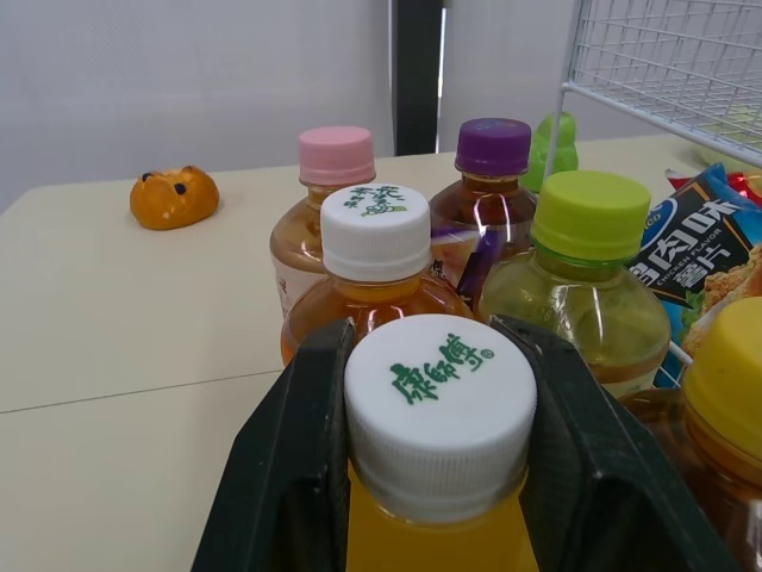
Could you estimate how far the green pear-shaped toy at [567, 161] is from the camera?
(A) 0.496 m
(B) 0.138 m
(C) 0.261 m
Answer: (A) 0.496 m
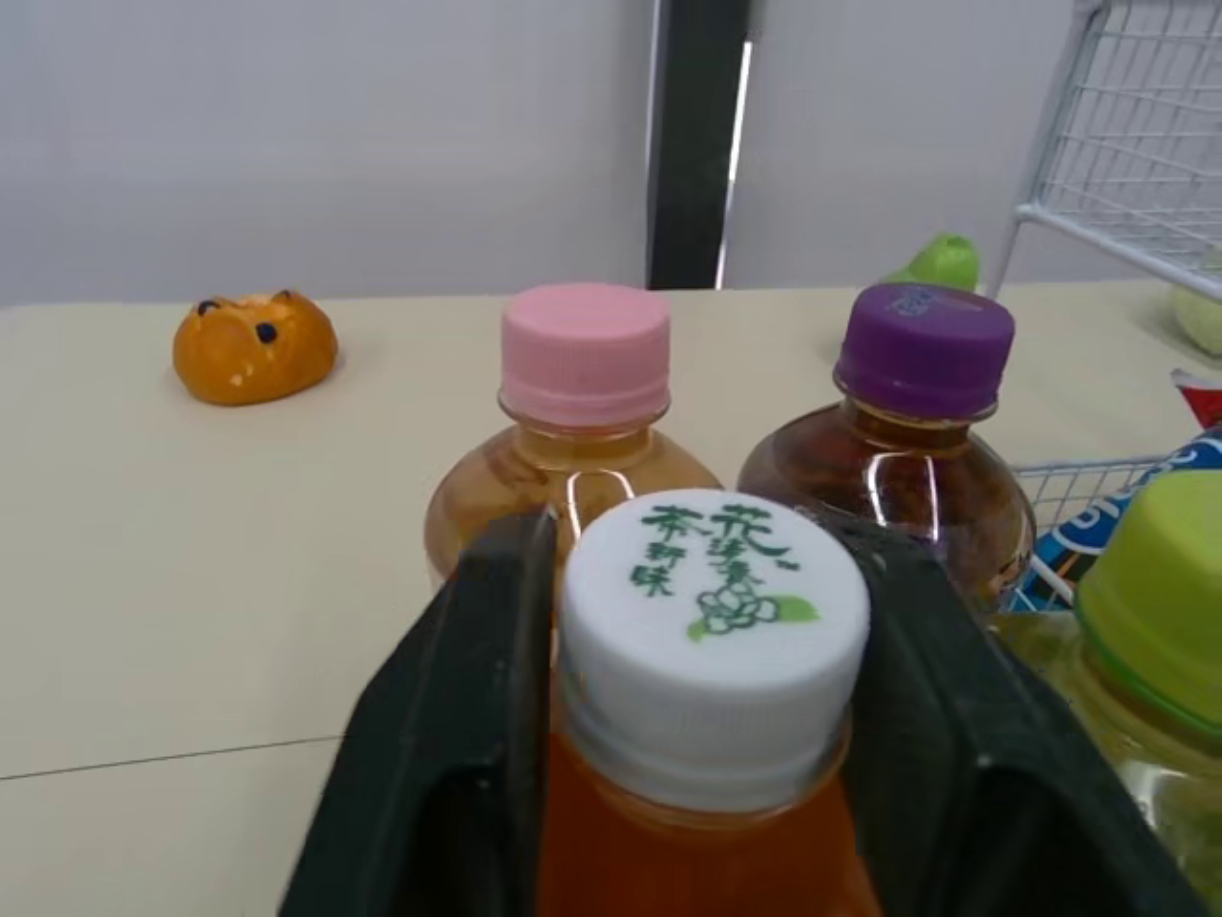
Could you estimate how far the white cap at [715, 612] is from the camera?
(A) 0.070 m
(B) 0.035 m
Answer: (A) 0.070 m
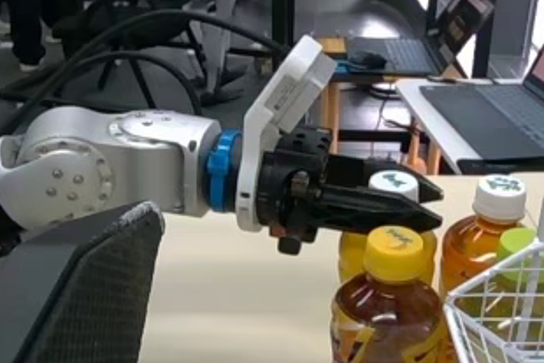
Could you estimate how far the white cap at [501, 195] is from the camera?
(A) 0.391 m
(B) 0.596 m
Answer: (A) 0.391 m
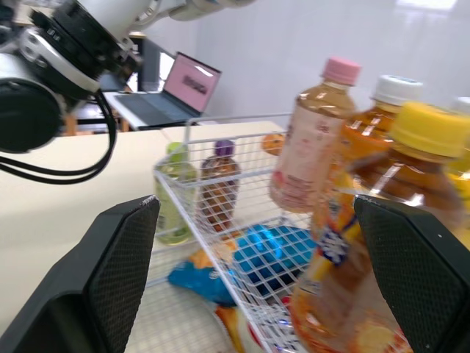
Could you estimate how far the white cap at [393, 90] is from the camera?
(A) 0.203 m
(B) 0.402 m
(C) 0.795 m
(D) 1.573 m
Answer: (A) 0.203 m
